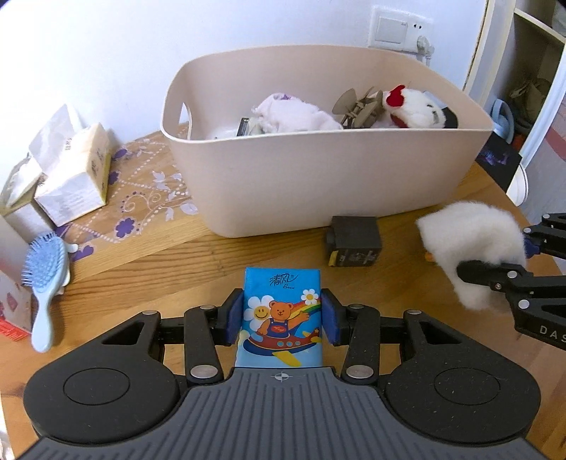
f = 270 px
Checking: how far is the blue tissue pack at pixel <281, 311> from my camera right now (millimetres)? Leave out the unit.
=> 130
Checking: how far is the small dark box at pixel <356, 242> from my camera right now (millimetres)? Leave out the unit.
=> 204
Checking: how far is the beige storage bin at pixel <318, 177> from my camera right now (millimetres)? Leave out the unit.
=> 174
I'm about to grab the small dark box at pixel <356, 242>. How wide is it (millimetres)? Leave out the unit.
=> 46
